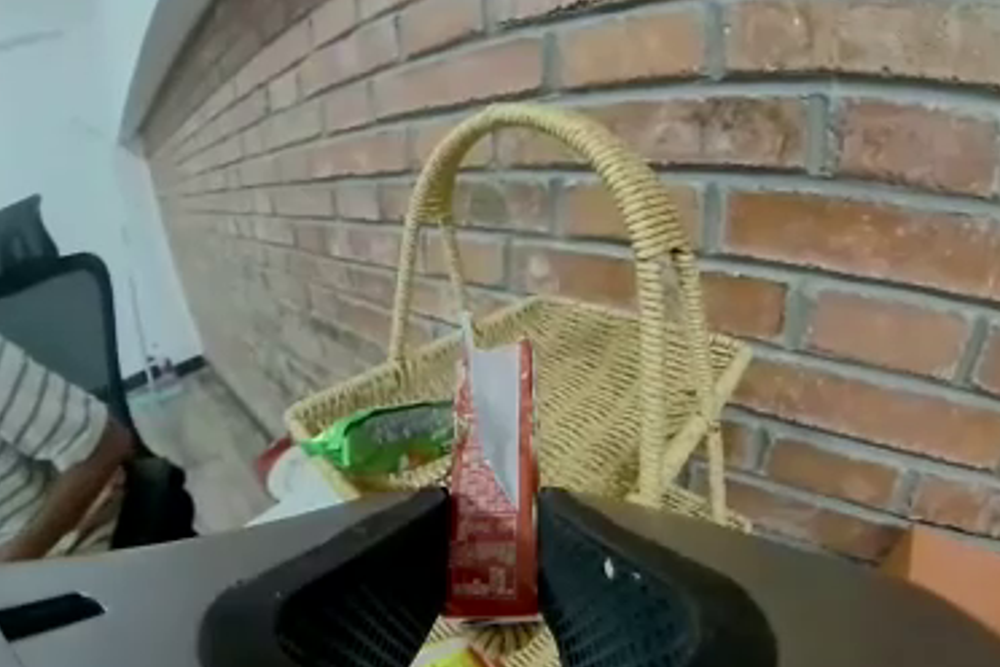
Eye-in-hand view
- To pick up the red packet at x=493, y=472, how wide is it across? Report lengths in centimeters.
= 2.3
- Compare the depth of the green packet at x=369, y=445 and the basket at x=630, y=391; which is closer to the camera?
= green packet
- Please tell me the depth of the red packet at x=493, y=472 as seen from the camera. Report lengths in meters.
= 0.105
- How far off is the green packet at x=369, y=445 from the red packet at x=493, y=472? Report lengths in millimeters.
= 62
